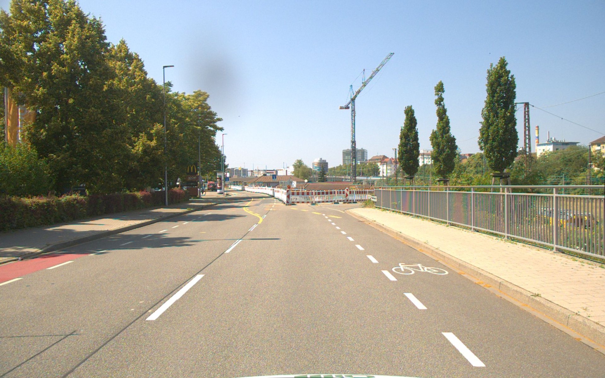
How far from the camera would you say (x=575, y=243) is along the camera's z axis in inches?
384

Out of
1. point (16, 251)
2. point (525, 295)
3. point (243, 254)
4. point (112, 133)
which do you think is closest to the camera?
point (525, 295)

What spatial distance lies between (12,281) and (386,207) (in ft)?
73.3

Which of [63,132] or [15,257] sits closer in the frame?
[15,257]

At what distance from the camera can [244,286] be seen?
26.0 ft

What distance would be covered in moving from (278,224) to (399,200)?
25.6 ft

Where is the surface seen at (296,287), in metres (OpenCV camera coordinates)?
(-0.17, 1.47, 7.75)

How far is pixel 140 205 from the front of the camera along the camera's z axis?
3196cm

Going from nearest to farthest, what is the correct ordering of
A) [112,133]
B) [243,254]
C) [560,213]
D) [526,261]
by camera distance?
[526,261] < [560,213] < [243,254] < [112,133]

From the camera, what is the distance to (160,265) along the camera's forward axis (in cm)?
1017

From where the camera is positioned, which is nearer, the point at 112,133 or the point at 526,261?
the point at 526,261

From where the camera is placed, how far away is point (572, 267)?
332 inches

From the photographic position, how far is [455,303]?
6.78 m

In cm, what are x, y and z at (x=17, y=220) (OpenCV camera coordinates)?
(-971, 111, 1701)

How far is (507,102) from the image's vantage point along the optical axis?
1789 cm

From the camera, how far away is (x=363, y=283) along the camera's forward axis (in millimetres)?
8145

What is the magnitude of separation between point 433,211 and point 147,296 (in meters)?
14.6

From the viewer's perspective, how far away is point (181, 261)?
35.2 ft

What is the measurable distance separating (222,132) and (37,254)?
5853 centimetres

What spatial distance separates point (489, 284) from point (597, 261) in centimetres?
249

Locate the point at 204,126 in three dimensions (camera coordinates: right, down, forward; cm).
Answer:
(-1343, -746, 6642)

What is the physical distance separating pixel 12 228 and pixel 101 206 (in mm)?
8119

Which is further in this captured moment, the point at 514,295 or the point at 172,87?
the point at 172,87
